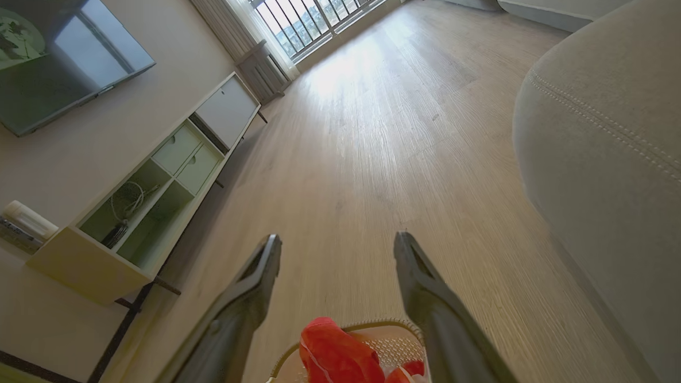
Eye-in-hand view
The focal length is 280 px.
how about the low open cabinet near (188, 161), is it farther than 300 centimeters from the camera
No.
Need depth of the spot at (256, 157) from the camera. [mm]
Depth: 2126 millimeters.
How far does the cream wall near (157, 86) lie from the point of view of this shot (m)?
2.20 meters, roughly.
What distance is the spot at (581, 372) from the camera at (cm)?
The spot at (581, 372) sits about 40 centimeters away.
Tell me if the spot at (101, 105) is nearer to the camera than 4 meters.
Yes.
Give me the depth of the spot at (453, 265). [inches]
25 inches from the camera.
